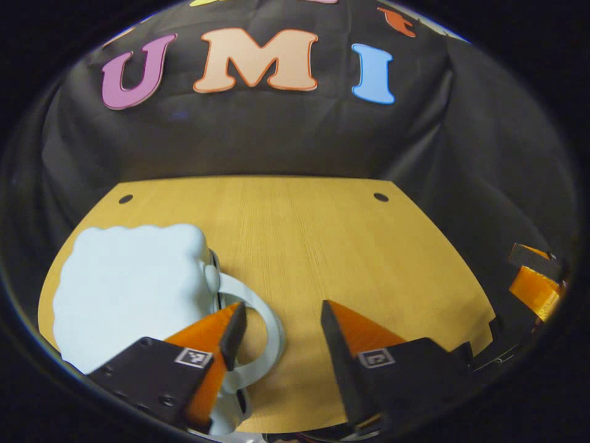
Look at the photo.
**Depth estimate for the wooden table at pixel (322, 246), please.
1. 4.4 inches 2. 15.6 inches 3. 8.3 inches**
2. 15.6 inches

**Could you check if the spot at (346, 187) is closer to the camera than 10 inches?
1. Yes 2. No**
2. No

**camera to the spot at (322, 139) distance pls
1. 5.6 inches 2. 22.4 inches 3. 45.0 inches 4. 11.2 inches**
2. 22.4 inches

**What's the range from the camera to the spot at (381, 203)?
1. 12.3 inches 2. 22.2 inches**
2. 22.2 inches

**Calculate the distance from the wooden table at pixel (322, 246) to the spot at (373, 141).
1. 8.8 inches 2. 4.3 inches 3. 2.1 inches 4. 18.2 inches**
4. 18.2 inches

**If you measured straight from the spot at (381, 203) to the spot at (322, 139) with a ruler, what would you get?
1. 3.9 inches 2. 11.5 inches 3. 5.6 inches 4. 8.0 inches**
2. 11.5 inches

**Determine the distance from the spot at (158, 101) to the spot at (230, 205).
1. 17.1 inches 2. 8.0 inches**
1. 17.1 inches

